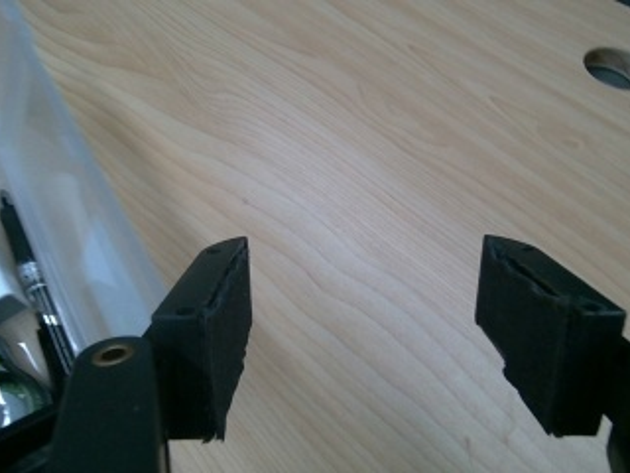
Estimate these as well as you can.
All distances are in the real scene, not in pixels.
Give me the direct distance from point 14,239 to point 471,377. Round it. Tell me briefly.
Answer: The distance of point 14,239 from point 471,377 is about 24 centimeters.
How far away from the viewer does point 14,239 sit? Round it. Tell me briefly.
Answer: By my estimate, point 14,239 is 22 centimeters from the camera.
What's the z-distance of point 538,119 from the camera? Round it. Tell me briefly.
Answer: The distance from the camera to point 538,119 is 28 centimeters.
How far is point 544,263 from where the picture was taken? Round it. Tell me briefly.
Answer: The camera is separated from point 544,263 by 8 centimeters.
Depth ordering question: point 363,320 in front of point 2,150 relative to the camera?
Answer: Yes.
From where the camera stands, is point 471,377 or point 292,93 closer? Answer in a sentence.
Answer: Between point 471,377 and point 292,93, the one that comes first in depth is point 471,377.
Tell me how far it is between point 292,93 and point 538,119. Round it. Tell me briefly.
Answer: The 3D distance between point 292,93 and point 538,119 comes to 17 centimeters.
